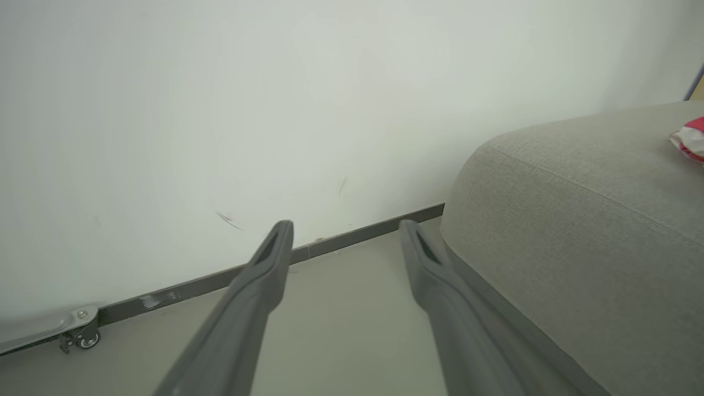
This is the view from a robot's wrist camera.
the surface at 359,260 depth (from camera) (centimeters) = 70.3
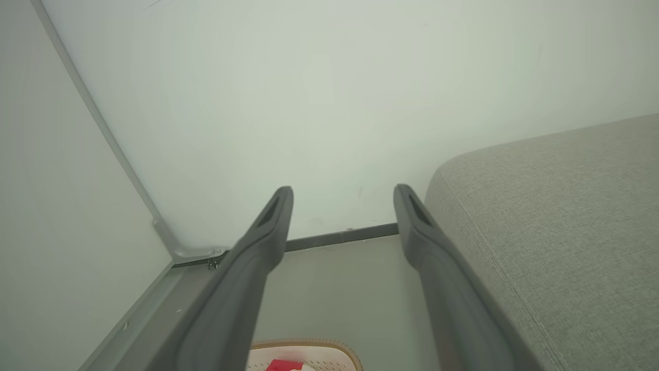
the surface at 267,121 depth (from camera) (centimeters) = 76.3
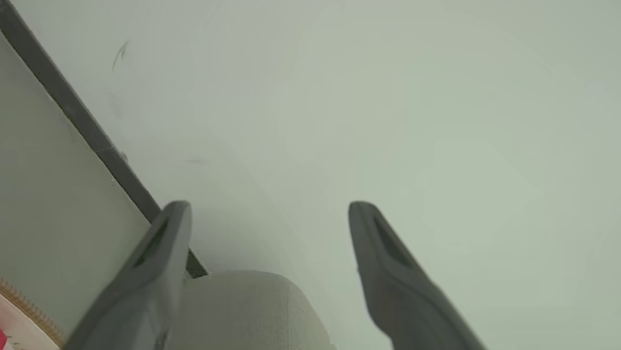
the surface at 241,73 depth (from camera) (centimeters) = 74.2
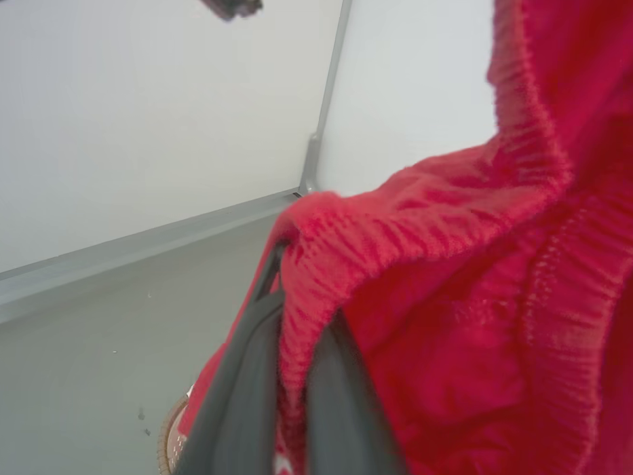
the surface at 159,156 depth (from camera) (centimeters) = 66.4
